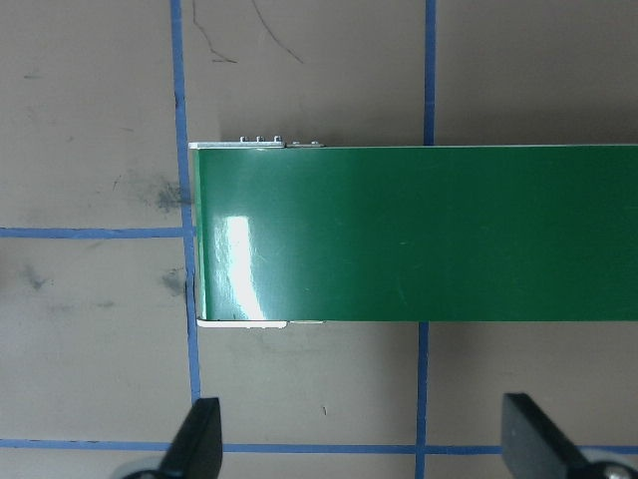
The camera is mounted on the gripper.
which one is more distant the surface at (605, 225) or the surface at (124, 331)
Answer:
the surface at (124, 331)
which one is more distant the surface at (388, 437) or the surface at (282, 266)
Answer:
the surface at (388, 437)
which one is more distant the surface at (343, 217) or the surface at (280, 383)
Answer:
the surface at (280, 383)
